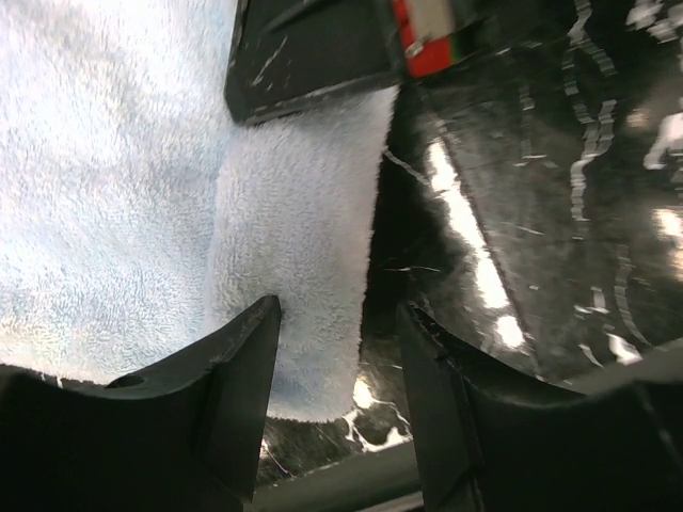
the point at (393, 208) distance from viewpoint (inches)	6.5
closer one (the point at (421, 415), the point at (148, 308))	point at (421, 415)
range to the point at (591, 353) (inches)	6.6
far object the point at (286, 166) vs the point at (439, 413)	point at (286, 166)
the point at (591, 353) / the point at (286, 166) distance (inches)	5.5
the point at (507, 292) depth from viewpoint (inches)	6.5
